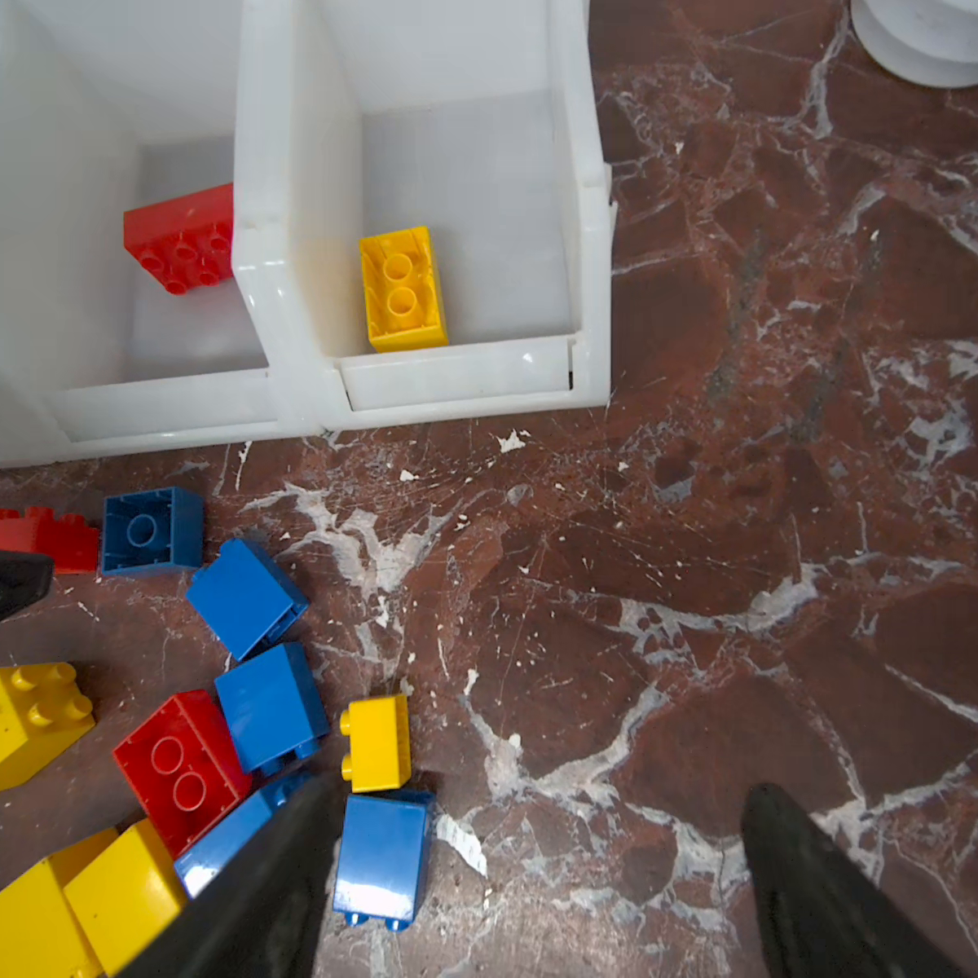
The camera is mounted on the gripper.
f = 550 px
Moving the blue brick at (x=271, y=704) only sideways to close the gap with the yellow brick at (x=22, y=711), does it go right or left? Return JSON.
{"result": "left"}
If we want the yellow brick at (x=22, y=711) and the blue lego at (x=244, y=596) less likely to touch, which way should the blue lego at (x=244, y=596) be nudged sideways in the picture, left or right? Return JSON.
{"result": "right"}
